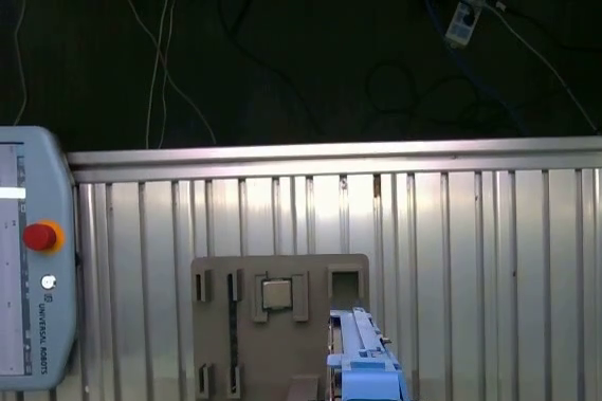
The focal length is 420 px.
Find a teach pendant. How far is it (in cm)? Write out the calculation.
Location: (28, 265)
Opposite edges: (38, 127), (38, 389)
Apparent span = 389 − 127 = 262 px
Real span ≈ 29.4 cm
Depth = focal length × real span / apparent span = 420 × 29.4 / 262 = 47.1 cm
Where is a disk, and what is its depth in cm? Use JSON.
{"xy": [367, 397], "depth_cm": 12.5}
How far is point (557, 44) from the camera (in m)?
1.31
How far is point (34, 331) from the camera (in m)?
0.47
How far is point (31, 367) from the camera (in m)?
0.47
